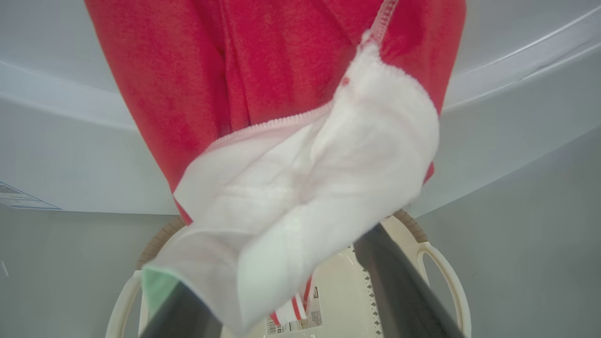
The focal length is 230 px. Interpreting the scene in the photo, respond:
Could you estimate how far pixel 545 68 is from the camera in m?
0.126

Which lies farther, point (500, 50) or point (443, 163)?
point (443, 163)

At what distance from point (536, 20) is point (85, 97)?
26.9cm

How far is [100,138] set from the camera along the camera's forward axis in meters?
0.166

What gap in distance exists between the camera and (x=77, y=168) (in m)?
0.203

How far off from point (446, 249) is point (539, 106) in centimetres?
34.7

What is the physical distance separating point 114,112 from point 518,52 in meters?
0.252

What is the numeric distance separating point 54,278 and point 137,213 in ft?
0.412

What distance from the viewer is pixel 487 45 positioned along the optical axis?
0.399 ft

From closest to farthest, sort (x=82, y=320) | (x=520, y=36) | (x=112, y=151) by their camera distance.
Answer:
(x=520, y=36) < (x=112, y=151) < (x=82, y=320)

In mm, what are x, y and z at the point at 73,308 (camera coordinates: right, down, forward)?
(-294, 160, 280)

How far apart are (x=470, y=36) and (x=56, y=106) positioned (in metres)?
0.258

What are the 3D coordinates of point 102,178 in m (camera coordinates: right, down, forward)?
(-0.199, -0.006, 0.224)

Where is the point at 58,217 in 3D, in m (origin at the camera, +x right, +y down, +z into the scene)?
(-0.353, 0.048, 0.317)

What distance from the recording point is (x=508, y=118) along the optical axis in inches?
6.67

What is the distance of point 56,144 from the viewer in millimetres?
168

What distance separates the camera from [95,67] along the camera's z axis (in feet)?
0.431

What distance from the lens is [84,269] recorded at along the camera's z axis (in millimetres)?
301

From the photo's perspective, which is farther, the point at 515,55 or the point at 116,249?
the point at 116,249

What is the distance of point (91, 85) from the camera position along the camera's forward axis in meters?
0.141

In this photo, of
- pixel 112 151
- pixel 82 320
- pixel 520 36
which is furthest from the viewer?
pixel 82 320

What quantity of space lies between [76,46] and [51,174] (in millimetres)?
159
